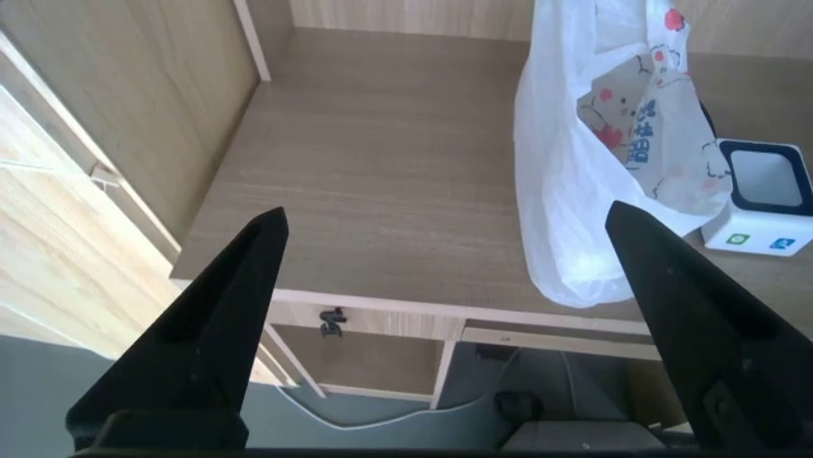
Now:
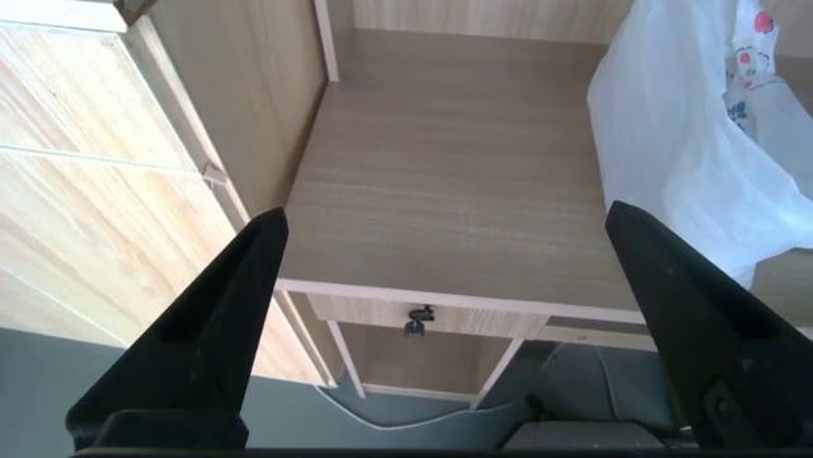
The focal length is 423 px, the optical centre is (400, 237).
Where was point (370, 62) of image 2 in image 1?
[305, 62]
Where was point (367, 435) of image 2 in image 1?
[330, 436]
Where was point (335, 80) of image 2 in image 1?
[267, 79]
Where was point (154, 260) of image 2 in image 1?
[76, 260]
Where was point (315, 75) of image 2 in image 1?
[244, 74]
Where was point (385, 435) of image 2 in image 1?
[344, 435]
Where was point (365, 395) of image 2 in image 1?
[325, 394]
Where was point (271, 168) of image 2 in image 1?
[184, 169]
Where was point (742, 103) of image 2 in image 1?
[653, 101]
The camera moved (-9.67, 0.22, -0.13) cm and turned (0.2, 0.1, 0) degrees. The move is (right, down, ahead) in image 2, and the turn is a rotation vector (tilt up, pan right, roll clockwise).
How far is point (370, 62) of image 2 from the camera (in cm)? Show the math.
Match in image 1: (305, 62)
Lens distortion: small
Without the rotation = (305, 62) rotated by (-0.2, -0.1, 0) degrees = (304, 64)
Disparity in x = 304 - 370 = -66 px
Pixels from centre = 304 - 400 = -96 px
Depth = (focal length · move right - pixels from centre · move ahead) / disparity = (423 · (-9.67) - (-96) · (-0.13)) / (-66) = (-4090.41 - 12.48) / (-66) = -4102.89 / (-66) = 62.2 cm
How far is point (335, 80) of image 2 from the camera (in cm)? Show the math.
Match in image 1: (267, 79)
Lens distortion: small
Without the rotation = (267, 79) rotated by (-0.2, -0.1, 0) degrees = (266, 81)
Disparity in x = 266 - 335 = -69 px
Pixels from centre = 266 - 400 = -134 px
Depth = (focal length · move right - pixels from centre · move ahead) / disparity = (423 · (-9.67) - (-134) · (-0.13)) / (-69) = (-4090.41 - 17.42) / (-69) = -4107.83 / (-69) = 59.5 cm
